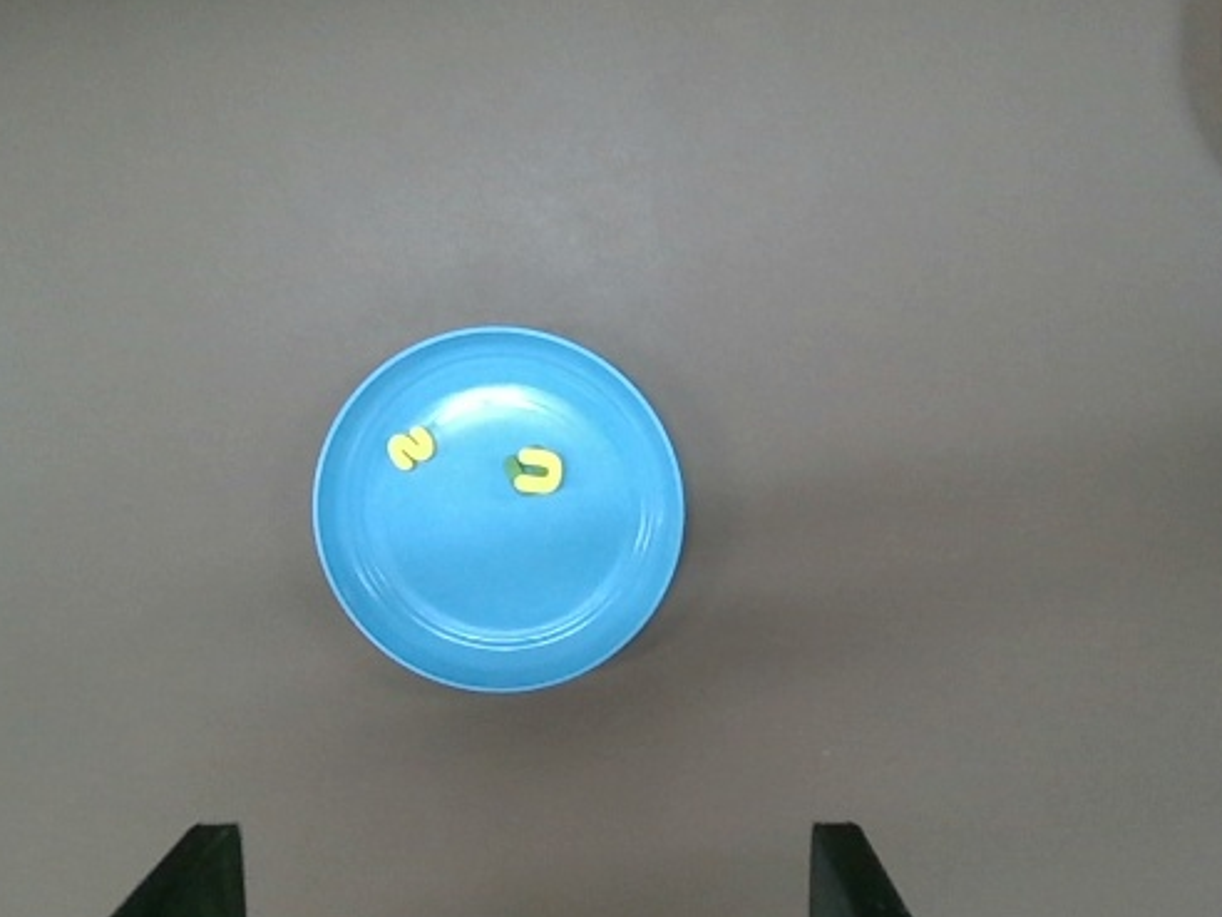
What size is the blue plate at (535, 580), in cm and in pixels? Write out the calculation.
Actual size ~ 19.8 cm
Edge pixels: (314, 509), (684, 509)
Size in the image = 684 - 314 = 370 px
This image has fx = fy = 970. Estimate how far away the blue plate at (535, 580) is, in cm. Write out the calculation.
Distance from the camera = focal length * actual size / size in the image = 970 * 19.8 / 370 = 51.9 cm
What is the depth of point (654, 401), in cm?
53.2
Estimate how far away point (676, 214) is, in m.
0.52
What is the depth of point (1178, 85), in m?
0.51
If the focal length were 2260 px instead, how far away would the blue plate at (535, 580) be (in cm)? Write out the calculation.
Distance from the camera = focal length * actual size / size in the image = 2260 * 19.8 / 370 = 120.9 cm
